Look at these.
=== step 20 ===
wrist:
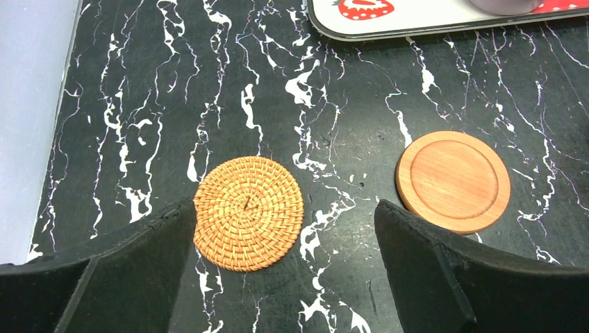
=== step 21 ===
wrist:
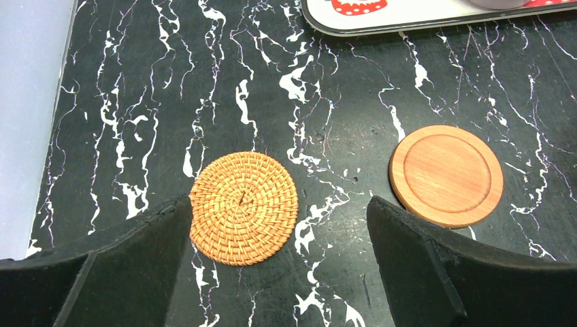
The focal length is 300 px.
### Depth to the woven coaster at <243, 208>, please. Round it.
About 25cm

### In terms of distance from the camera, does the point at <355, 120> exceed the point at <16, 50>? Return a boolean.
False

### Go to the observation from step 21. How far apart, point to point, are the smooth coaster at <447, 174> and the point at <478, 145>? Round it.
About 4cm

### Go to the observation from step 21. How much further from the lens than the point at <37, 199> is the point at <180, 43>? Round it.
About 5cm

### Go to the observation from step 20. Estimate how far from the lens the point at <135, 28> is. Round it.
About 35cm

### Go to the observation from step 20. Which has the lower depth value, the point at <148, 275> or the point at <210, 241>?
The point at <148, 275>

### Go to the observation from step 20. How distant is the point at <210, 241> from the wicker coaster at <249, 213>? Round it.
About 4cm

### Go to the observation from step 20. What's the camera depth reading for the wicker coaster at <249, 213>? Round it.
About 25cm

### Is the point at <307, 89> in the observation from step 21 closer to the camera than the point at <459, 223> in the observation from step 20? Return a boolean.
False

